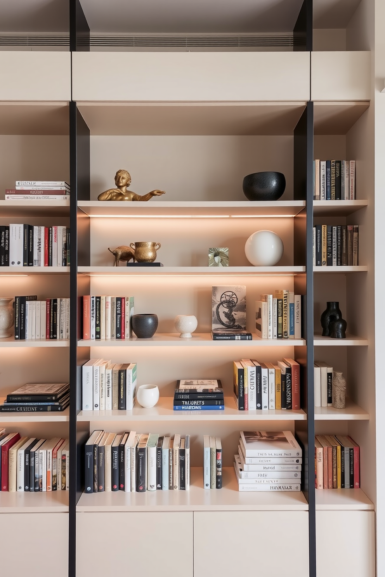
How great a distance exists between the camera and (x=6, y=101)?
1779mm

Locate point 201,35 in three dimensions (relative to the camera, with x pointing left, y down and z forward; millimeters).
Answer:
(-50, -1450, 2150)

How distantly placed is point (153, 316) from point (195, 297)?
32cm

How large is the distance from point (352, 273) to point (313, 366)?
0.57 m

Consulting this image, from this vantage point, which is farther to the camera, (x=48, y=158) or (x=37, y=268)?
(x=48, y=158)

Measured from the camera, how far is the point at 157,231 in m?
2.15

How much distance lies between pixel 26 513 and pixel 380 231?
213 cm

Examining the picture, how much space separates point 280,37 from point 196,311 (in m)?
1.64

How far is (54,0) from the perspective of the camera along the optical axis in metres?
1.86

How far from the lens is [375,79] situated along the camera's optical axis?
176 cm

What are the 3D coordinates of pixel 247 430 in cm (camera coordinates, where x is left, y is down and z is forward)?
(-32, 81, 214)

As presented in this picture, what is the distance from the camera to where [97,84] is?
1.77 metres

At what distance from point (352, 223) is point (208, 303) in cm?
91

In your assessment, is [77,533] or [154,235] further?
[154,235]

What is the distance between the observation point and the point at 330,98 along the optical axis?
1.78m

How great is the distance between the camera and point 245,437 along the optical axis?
203 cm

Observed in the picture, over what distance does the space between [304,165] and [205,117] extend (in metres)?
0.56

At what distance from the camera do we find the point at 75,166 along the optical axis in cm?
182

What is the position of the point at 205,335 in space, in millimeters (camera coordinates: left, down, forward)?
(-70, 261, 2094)

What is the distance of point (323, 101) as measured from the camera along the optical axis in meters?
1.79

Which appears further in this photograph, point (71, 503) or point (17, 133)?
point (17, 133)
